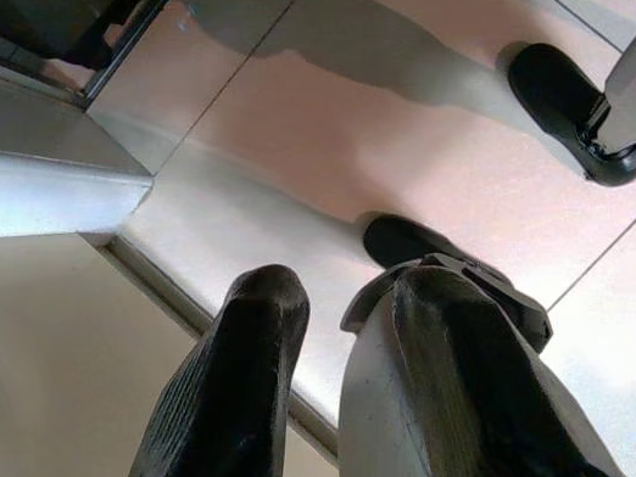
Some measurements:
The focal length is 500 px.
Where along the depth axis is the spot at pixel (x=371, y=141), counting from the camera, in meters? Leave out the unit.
0.62
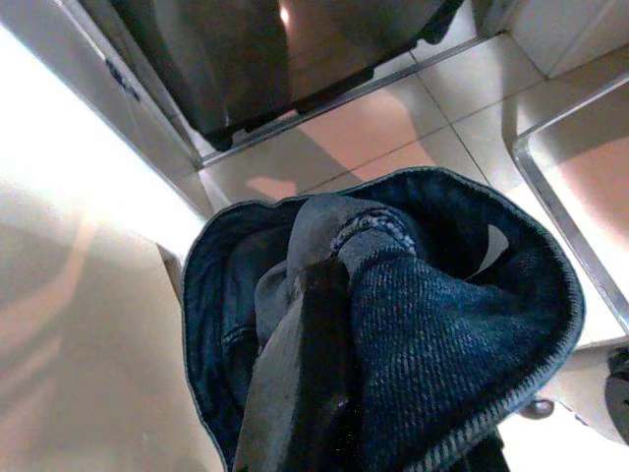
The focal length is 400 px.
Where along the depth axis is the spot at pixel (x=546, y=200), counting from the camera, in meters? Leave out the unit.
0.76
